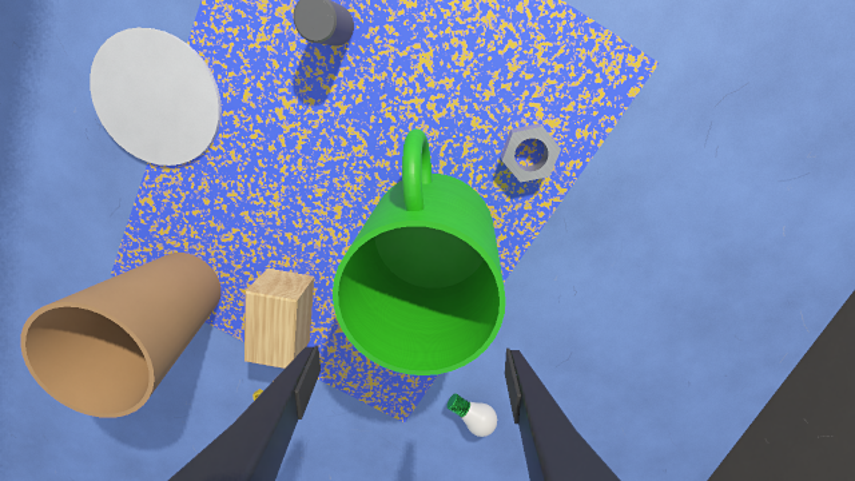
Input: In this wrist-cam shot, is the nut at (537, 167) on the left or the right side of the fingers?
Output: right
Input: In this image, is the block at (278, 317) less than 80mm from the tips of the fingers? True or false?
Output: false
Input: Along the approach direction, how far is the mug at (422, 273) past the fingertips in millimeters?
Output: approximately 161mm
